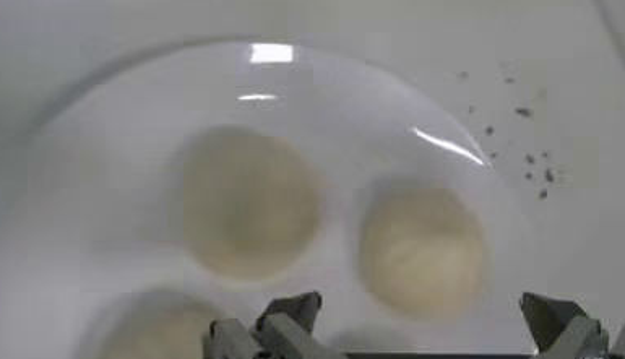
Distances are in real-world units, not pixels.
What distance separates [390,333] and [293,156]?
0.396 ft

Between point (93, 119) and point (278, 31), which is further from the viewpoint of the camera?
point (278, 31)

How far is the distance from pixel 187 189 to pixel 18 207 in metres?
0.078

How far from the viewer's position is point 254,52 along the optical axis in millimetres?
337

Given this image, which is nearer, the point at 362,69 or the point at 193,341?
the point at 193,341

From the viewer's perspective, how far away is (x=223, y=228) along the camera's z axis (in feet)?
1.017

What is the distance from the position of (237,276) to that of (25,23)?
193mm

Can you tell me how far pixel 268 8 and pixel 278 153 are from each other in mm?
117

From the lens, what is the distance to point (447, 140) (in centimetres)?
35.6

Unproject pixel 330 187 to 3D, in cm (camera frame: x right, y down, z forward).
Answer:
(1.2, 0.5, 33.5)

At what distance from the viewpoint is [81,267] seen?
0.283 metres

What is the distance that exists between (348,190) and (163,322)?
12.8 centimetres

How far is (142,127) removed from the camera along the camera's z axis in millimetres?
311

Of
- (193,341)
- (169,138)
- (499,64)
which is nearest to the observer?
(193,341)

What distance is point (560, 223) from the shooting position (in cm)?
37.9

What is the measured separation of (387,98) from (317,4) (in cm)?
10.0

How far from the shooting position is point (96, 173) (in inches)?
11.69

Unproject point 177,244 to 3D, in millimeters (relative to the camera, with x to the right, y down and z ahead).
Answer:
(-70, 35, 301)

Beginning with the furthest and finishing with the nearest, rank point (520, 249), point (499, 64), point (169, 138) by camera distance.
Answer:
1. point (499, 64)
2. point (520, 249)
3. point (169, 138)

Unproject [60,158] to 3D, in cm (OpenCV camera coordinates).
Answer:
(-12.4, -1.1, 29.1)

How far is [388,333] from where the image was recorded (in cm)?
31.2

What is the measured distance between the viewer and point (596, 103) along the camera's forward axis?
440 mm

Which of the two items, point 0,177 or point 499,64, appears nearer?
point 0,177
